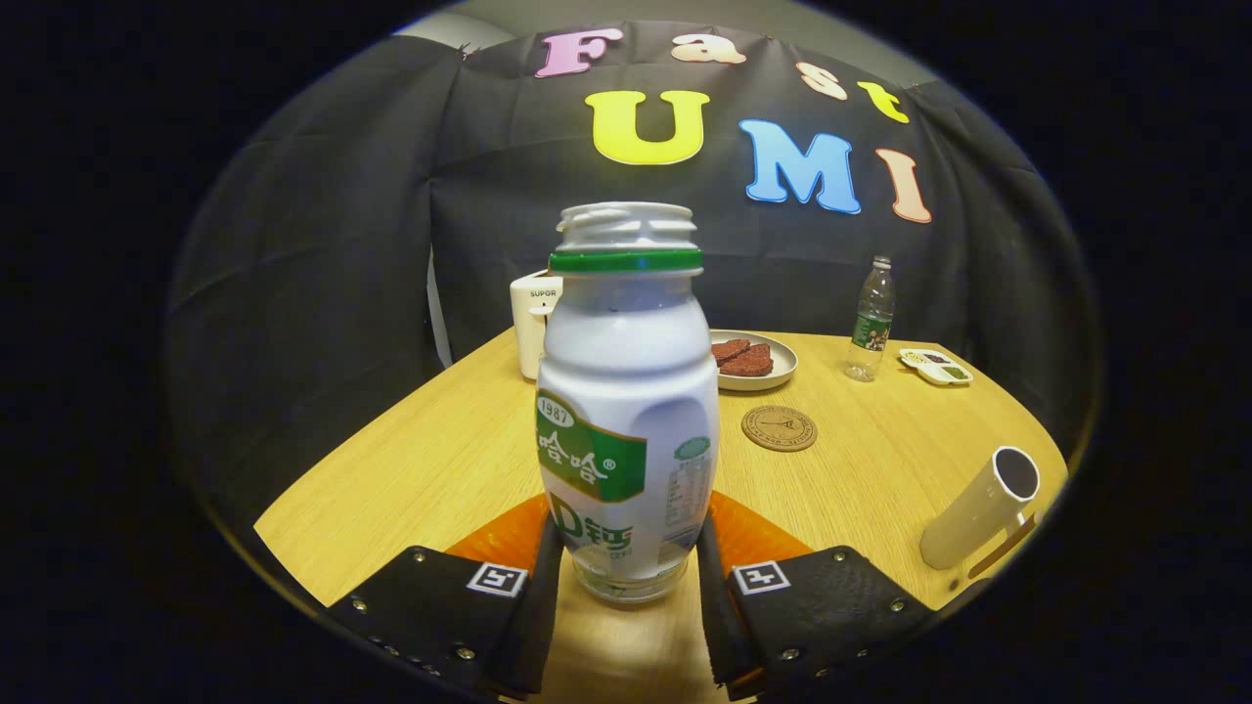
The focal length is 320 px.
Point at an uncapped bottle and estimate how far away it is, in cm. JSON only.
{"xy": [626, 401], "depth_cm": 7.1}
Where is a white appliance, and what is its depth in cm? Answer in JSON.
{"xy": [533, 323], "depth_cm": 38.4}
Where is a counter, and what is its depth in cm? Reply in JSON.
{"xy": [880, 469], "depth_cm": 23.4}
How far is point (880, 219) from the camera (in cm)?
58.0
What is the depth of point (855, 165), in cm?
52.5
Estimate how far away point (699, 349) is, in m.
0.079
